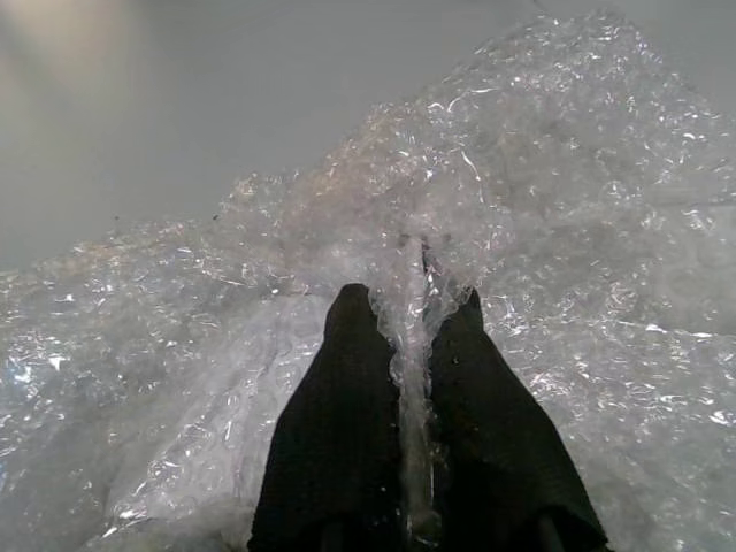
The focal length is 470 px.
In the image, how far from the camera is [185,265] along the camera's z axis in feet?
0.441

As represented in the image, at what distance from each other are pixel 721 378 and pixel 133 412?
0.147 m

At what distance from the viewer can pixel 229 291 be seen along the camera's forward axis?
13.2 cm

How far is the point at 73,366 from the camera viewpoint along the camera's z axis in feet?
0.441

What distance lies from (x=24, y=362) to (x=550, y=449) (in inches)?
5.40

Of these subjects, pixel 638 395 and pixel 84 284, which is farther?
pixel 84 284

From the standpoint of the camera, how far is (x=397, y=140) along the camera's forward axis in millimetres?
124

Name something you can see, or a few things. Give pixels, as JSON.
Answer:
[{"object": "clear bubble wrap", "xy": [483, 207]}]

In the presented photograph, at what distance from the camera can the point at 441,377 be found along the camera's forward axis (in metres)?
0.064

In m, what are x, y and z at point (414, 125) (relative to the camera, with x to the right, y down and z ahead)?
(0.012, -0.039, 0.125)

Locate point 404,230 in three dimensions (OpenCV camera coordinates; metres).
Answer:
(0.008, -0.009, 0.104)

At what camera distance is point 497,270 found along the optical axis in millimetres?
107

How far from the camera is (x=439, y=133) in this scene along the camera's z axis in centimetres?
12.4

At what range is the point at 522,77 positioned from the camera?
121 mm

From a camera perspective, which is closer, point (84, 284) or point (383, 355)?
point (383, 355)

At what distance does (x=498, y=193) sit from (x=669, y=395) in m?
0.057

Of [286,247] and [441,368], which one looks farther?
[286,247]

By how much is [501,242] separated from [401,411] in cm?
5.2
